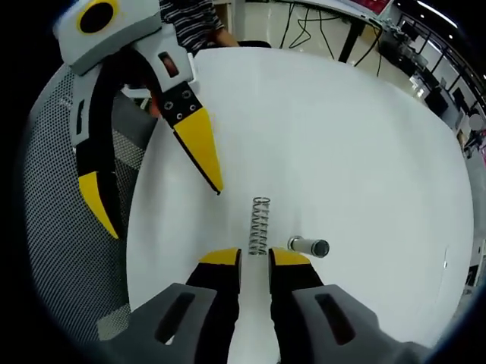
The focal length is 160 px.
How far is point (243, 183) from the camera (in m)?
0.16
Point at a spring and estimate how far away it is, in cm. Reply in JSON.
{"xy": [257, 248], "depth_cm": 13.5}
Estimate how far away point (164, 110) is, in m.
0.08
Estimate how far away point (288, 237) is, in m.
0.14
